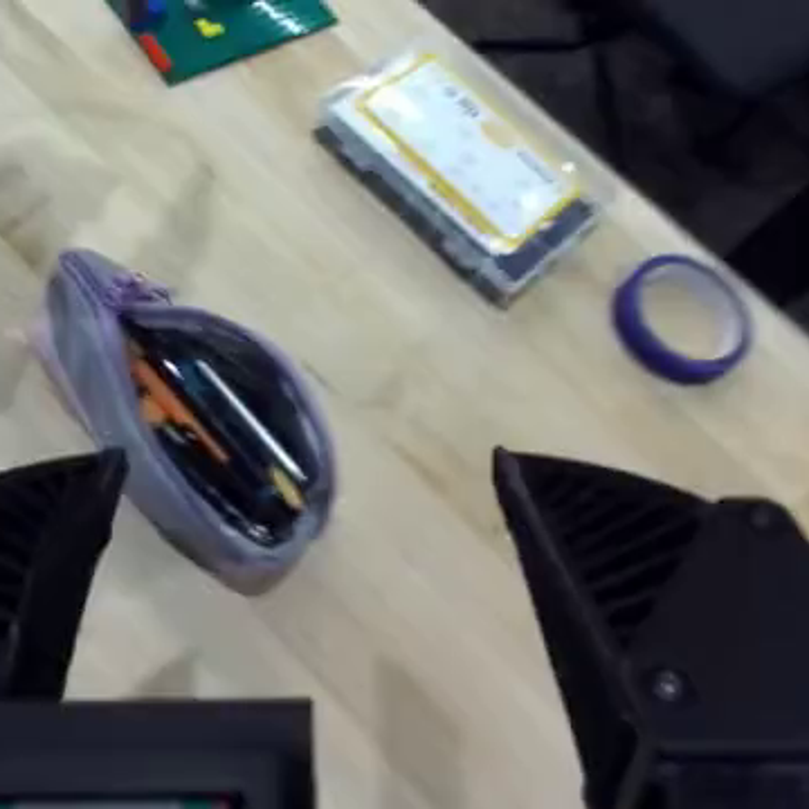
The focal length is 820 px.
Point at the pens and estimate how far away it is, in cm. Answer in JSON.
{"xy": [210, 423], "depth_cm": 47.5}
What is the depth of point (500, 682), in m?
0.48
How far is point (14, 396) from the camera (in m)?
0.50
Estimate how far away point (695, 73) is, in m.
1.46
